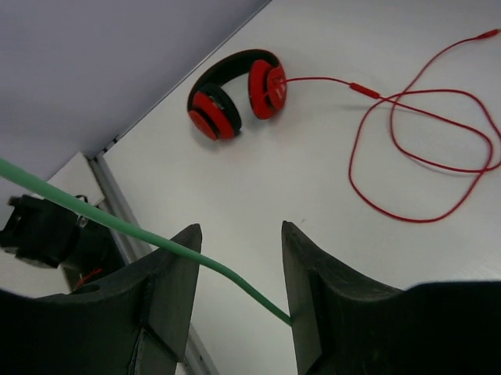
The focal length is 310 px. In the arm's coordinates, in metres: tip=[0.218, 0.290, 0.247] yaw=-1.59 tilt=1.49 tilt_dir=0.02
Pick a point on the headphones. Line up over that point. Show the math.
Headphones: pixel (213, 112)
Where the gripper would land: (333, 321)
Error right in the image ≈ -0.113 m
Error up in the image ≈ 0.278 m
Image right, in the arm's axes = (cos(yaw), sin(yaw)) = (cos(-1.59), sin(-1.59)) = (-0.019, -1.000)
Image up, in the arm's axes = (-sin(yaw), cos(yaw)) = (1.000, -0.019)
Move = error right * image right + error up * image up = -0.113 * (-0.019, -1.000) + 0.278 * (1.000, -0.019) = (0.280, 0.108) m
New position = tip + move = (0.218, 0.290) + (0.280, 0.108) = (0.498, 0.398) m
Length of the move = sqrt(0.280^2 + 0.108^2) = 0.300 m
Lined up already (within 0.02 m)? 0.300 >= 0.02, so no
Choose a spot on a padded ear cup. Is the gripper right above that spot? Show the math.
Padded ear cup: pixel (211, 90)
Where the gripper would land: (333, 321)
Error right in the image ≈ -0.111 m
Error up in the image ≈ 0.310 m
Image right, in the arm's axes = (cos(yaw), sin(yaw)) = (cos(-1.59), sin(-1.59)) = (-0.019, -1.000)
Image up, in the arm's axes = (-sin(yaw), cos(yaw)) = (1.000, -0.019)
Move = error right * image right + error up * image up = -0.111 * (-0.019, -1.000) + 0.310 * (1.000, -0.019) = (0.312, 0.105) m
New position = tip + move = (0.218, 0.290) + (0.312, 0.105) = (0.530, 0.395) m
Length of the move = sqrt(0.312^2 + 0.105^2) = 0.329 m
Lined up (within 0.02 m)? 0.329 >= 0.02, so no
